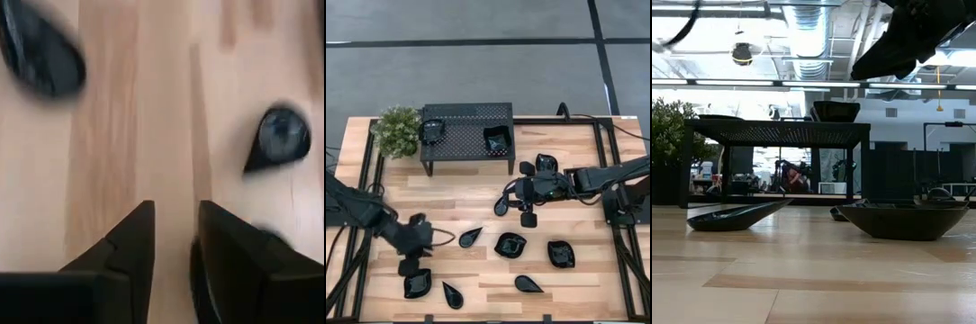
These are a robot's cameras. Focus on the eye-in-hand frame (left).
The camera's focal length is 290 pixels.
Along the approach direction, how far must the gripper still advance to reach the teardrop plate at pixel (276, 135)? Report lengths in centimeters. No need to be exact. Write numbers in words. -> Thirteen centimetres.
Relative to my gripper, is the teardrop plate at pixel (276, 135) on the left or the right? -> Right.
